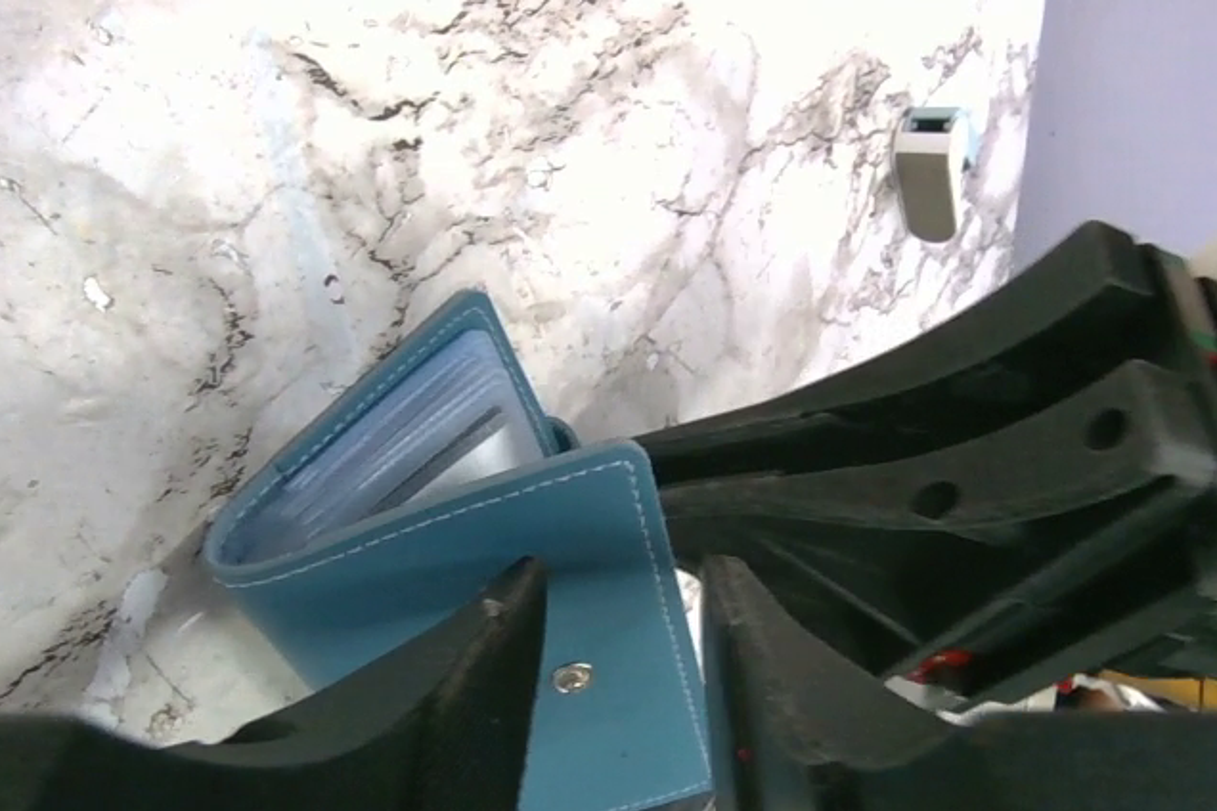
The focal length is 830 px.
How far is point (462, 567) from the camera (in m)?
0.14
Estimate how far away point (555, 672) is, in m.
0.16
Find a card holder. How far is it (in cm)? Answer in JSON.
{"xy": [494, 492], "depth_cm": 13.2}
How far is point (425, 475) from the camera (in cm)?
16.5
